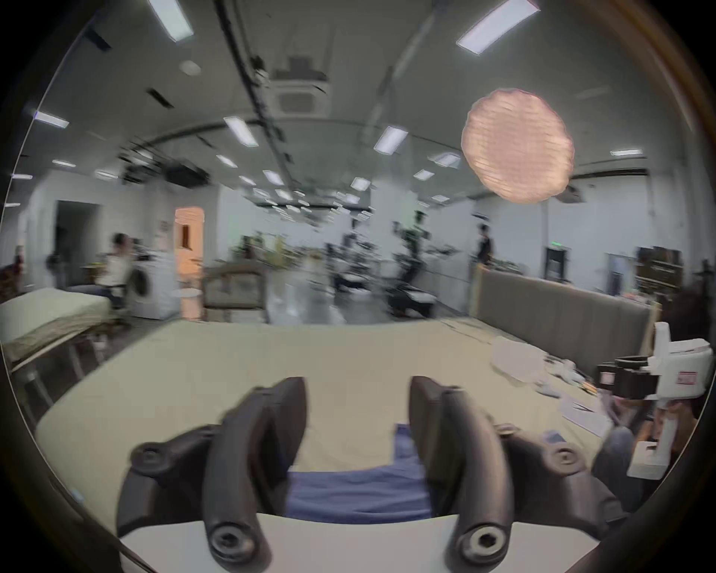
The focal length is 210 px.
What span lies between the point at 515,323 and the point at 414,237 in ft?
6.865

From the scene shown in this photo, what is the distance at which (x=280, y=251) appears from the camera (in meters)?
7.570

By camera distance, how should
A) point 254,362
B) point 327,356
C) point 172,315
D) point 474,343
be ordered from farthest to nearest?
point 172,315 > point 474,343 > point 327,356 > point 254,362

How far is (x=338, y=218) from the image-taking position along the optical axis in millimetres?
7771

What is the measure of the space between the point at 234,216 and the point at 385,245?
5542 millimetres

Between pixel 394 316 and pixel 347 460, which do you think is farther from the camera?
pixel 394 316

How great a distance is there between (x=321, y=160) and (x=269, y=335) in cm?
840.0

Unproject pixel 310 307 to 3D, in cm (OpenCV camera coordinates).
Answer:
(-77.2, 33.8, 333.7)

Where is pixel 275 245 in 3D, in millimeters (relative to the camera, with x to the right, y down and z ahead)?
(-3153, -1578, 7516)

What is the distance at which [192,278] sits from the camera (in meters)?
5.005

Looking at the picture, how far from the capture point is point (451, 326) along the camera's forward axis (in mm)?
1190

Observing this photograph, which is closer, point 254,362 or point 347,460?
point 347,460

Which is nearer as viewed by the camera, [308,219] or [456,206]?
[456,206]

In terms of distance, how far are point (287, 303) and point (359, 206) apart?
18.672 ft

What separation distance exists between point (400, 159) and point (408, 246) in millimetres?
4597

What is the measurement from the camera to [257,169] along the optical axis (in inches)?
271.12

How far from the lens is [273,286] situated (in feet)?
15.934

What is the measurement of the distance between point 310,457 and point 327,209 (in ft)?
26.538

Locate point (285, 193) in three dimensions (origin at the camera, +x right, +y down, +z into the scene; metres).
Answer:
(-2.780, -3.571, 7.310)

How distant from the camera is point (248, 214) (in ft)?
23.587

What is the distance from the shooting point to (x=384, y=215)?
6.218 m

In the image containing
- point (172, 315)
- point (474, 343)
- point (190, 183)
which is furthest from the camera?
point (190, 183)

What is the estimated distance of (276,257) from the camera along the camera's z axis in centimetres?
756.2
